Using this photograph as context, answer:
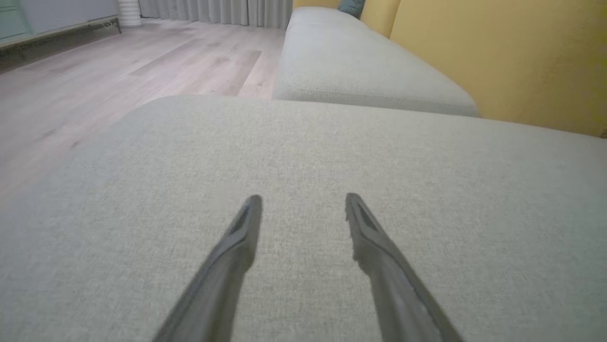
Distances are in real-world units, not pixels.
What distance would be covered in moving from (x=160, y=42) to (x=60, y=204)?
2.550m

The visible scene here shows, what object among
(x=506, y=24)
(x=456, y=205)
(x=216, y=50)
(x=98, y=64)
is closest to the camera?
(x=456, y=205)

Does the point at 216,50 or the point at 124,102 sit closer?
the point at 124,102

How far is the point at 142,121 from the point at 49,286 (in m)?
0.235

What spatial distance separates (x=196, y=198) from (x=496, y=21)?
2.931 ft

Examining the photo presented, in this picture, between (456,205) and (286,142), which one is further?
(286,142)

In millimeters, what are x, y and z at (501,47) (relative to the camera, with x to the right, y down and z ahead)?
(537, -363, 598)

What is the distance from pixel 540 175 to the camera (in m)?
0.268

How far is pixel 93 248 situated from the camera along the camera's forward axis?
6.57 inches

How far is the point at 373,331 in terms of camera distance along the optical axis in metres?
0.141

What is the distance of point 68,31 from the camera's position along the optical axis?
5.900ft

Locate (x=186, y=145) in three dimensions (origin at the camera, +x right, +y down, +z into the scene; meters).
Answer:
(-0.136, -0.042, 0.268)

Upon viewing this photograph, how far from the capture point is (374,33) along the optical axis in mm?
1250

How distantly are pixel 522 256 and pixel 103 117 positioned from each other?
1.394 metres

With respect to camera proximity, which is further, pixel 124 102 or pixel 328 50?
pixel 124 102

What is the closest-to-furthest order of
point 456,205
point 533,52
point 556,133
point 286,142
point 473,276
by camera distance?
1. point 473,276
2. point 456,205
3. point 286,142
4. point 556,133
5. point 533,52

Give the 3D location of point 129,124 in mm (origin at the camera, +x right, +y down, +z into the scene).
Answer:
(-238, -78, 311)

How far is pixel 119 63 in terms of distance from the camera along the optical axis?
5.114 feet

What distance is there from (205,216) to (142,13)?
13.457 feet

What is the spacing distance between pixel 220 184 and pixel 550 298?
0.284 meters

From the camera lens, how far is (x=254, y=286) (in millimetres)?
156

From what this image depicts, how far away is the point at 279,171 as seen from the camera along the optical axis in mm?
238

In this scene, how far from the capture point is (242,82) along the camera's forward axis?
146.5cm
